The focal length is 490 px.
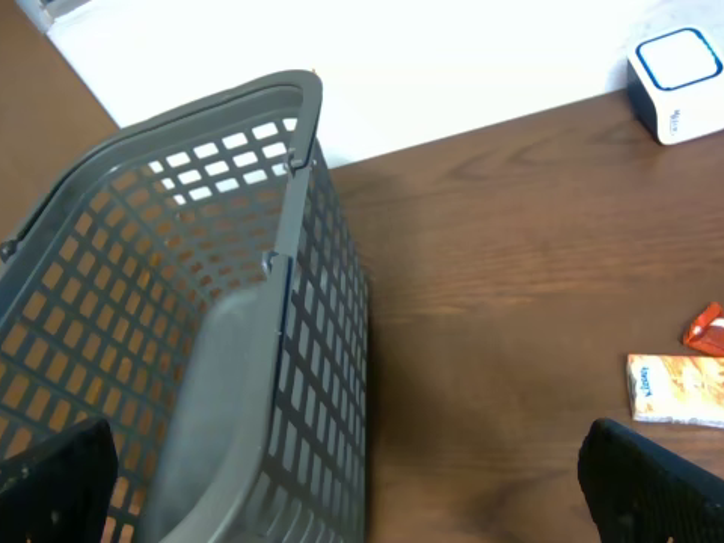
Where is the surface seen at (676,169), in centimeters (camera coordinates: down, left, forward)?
(-11.9, -36.6, 58.0)

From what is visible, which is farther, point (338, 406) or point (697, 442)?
point (697, 442)

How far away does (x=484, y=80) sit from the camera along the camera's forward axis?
715 mm

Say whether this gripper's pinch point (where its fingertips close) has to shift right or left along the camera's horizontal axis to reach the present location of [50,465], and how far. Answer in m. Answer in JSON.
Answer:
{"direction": "left", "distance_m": 0.044}

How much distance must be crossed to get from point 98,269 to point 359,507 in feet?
1.127

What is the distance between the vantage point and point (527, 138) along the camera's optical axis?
0.711 m

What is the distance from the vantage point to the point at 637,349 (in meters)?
0.458

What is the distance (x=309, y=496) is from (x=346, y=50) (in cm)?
60.4

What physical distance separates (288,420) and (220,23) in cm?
61.2

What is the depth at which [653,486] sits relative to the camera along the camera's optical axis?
0.075 m

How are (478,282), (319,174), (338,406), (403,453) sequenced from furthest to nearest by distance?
(478,282)
(403,453)
(319,174)
(338,406)

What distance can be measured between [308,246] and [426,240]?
33.8 centimetres

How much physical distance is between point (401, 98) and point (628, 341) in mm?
467

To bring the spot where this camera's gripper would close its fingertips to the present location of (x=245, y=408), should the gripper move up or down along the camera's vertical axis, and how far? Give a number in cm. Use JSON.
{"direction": "down", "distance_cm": 2.7}

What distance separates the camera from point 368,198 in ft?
2.450

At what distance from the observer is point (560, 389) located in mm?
457

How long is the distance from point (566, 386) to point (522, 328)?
0.252 feet

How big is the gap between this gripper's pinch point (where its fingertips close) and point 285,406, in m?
0.165

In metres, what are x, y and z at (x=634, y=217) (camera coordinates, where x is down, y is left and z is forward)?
(-0.060, -0.303, 0.556)

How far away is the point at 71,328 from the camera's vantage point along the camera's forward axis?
1.463 ft

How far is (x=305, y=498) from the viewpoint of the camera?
27.2cm

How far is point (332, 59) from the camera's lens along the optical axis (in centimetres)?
70.0

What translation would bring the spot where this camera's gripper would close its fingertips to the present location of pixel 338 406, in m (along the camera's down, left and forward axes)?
(0.066, 0.013, 0.266)

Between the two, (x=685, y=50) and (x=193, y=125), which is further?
(x=685, y=50)

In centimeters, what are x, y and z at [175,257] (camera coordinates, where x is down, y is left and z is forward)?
(-1.8, 22.9, 59.2)

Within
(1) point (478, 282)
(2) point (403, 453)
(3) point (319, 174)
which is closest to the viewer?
(3) point (319, 174)

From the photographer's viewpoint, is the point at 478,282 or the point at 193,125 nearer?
the point at 193,125
